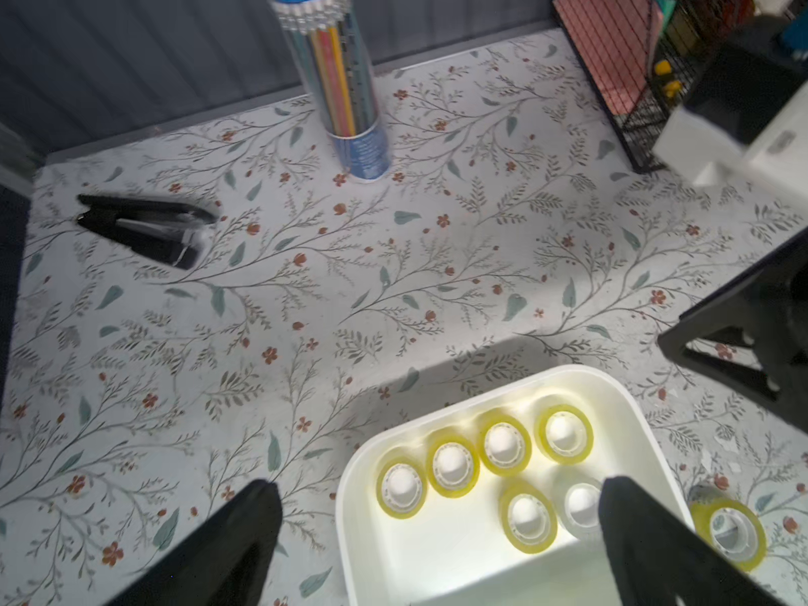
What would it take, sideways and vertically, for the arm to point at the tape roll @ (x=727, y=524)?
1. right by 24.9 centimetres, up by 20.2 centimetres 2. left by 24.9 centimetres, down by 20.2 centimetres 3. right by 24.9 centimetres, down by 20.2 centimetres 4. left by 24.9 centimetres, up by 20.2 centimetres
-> 3.
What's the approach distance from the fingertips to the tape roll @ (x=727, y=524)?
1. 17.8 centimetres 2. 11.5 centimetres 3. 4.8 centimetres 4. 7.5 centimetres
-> 2.
